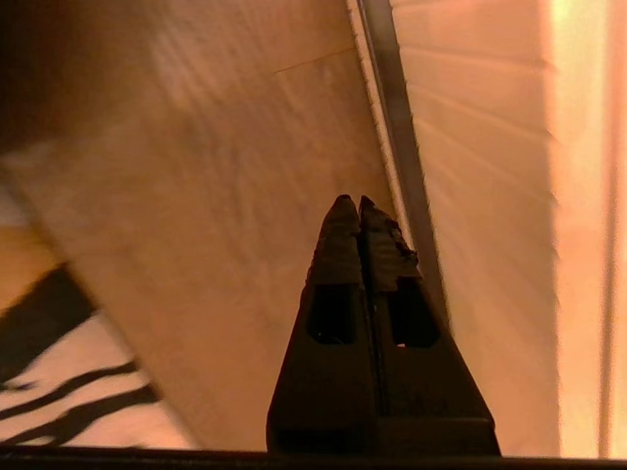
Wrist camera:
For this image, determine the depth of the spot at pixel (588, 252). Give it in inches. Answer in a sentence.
The distance from the camera to the spot at pixel (588, 252) is 5.3 inches.
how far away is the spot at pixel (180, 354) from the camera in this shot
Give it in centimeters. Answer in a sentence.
From where the picture was taken, the spot at pixel (180, 354) is about 70.7 centimeters away.
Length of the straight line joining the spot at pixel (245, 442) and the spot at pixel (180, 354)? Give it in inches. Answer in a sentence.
The real-world distance between the spot at pixel (245, 442) and the spot at pixel (180, 354) is approximately 9.5 inches.
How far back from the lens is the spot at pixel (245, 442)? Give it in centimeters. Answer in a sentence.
In this image, the depth of the spot at pixel (245, 442) is roughly 80.7 centimeters.
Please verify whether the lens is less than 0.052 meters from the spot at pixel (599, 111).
No
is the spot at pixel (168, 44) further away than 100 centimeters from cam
No
